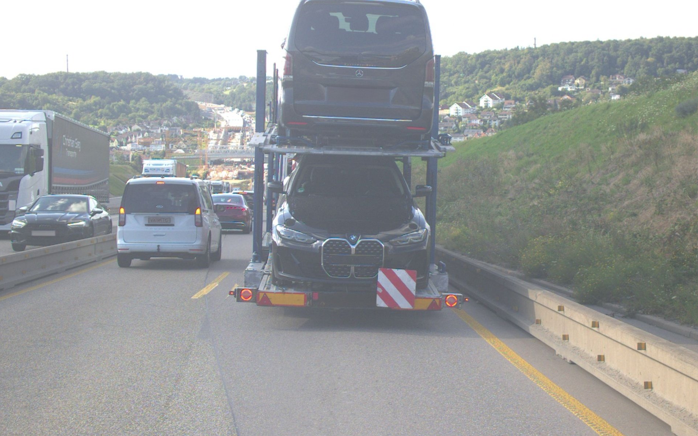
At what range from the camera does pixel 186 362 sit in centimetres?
1147

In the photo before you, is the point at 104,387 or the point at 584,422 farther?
the point at 104,387

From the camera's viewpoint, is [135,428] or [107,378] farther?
[107,378]

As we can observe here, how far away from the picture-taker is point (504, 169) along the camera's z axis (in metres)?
62.5

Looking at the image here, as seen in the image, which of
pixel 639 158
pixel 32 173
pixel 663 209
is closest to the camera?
pixel 663 209

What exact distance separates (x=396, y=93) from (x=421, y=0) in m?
1.08

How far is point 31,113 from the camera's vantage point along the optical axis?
4066 centimetres

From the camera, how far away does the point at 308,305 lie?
542 inches

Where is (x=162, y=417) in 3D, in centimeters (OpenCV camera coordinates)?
(-129, 137, 866)

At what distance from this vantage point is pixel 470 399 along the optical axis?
9.54 m

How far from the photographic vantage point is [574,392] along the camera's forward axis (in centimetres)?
994

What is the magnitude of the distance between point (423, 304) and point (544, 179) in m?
40.5

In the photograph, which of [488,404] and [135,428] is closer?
[135,428]

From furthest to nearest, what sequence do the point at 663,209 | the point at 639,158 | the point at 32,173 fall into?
the point at 639,158 → the point at 32,173 → the point at 663,209

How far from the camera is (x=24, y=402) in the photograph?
9.23m

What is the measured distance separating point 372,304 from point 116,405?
5044 mm

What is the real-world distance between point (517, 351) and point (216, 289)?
8.16 m

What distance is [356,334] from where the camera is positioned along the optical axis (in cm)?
1391

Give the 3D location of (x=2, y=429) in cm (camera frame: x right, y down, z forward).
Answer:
(-225, 137, 814)

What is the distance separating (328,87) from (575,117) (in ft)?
183

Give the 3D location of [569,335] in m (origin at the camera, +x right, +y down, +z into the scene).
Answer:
(2.16, 1.15, 12.28)

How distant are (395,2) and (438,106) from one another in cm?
127

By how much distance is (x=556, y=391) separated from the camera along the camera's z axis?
998 centimetres
